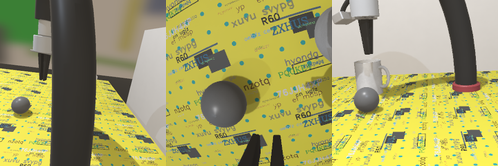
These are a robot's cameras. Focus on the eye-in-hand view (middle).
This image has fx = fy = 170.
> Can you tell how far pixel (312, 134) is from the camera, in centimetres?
Maybe 25.5 centimetres.
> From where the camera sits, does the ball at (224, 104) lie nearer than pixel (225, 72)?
yes
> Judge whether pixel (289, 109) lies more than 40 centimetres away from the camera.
no
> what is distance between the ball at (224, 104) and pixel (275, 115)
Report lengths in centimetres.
My estimate is 9.6 centimetres.
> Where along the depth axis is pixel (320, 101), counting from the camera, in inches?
Close to 9.2 inches.
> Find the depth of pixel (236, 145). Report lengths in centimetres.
Depth: 29.6 centimetres.
